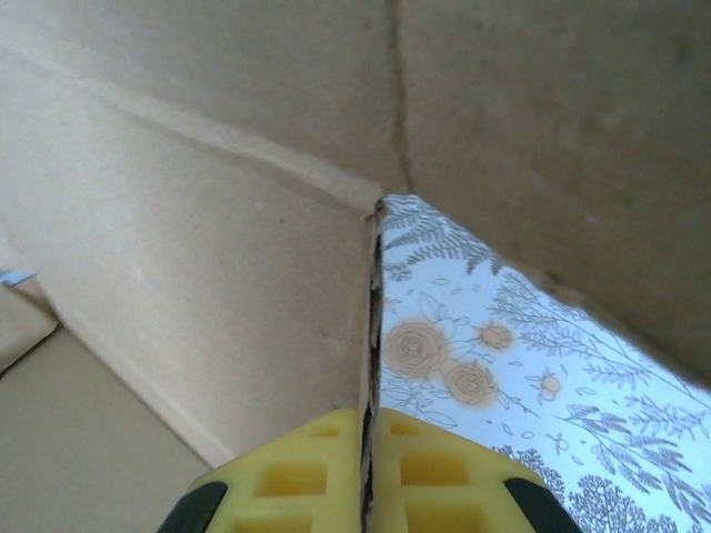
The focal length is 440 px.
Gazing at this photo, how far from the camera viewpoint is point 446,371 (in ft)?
0.932

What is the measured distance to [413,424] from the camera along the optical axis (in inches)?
3.19

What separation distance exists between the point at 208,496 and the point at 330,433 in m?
0.025

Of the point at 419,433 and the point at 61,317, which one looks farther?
the point at 61,317

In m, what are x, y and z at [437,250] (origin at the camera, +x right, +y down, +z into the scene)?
(0.061, -0.012, 0.338)

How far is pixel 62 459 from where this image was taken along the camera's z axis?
0.263 metres

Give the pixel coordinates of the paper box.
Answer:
(200, 279)

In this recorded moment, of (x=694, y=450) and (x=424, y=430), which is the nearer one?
(x=424, y=430)

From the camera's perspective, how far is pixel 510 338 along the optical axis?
11.62 inches

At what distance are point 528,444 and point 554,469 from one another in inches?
0.73

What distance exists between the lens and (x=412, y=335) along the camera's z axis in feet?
0.982

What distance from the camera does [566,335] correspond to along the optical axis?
29.4cm

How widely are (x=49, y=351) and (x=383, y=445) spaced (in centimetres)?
32.2

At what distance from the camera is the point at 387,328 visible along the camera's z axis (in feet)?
0.997

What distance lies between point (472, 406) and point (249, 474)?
0.754 feet

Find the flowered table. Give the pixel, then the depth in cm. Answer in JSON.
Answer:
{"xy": [522, 411], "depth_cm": 26.8}

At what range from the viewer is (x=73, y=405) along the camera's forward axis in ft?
0.921

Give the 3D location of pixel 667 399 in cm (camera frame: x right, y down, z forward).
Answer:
(19.3, 8.3, 26.8)

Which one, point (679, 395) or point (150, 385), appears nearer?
point (150, 385)
